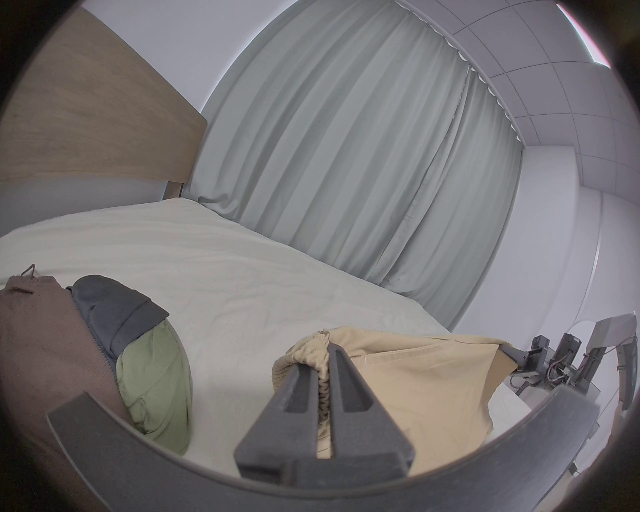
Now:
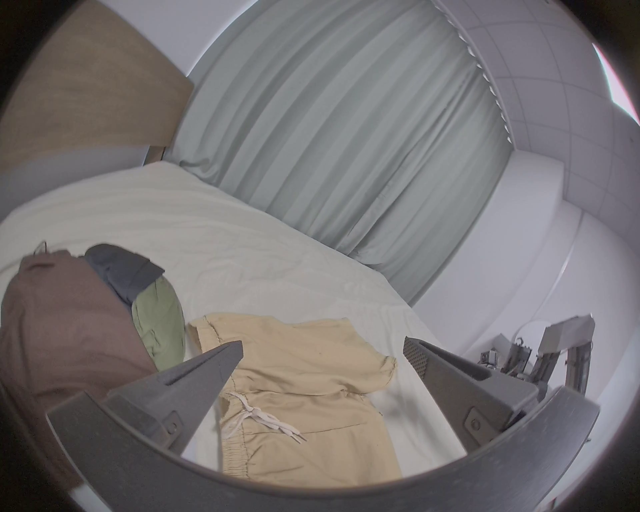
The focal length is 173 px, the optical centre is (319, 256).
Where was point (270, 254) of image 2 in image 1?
[299, 290]
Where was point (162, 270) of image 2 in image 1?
[166, 313]
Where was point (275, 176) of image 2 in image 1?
[296, 208]
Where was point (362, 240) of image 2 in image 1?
[392, 267]
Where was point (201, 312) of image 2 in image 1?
[216, 369]
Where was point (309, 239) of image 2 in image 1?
[337, 271]
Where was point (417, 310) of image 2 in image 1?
[458, 333]
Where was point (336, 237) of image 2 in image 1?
[365, 267]
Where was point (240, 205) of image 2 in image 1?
[262, 239]
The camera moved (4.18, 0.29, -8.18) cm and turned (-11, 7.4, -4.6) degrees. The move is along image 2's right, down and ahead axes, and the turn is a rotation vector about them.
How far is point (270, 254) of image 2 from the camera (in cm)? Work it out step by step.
Same point in image 1: (299, 290)
Lens distortion: small
With the camera's turn undone = (299, 290) rotated by (11, -7.4, 4.6) degrees = (275, 254)
Shift in x = 275 - 270 = 5 px, too small to triangulate
Depth ≈ 64.5 cm
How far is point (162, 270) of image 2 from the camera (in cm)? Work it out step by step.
Same point in image 1: (166, 313)
Lens distortion: too large to triangulate
Depth ≈ 25.2 cm
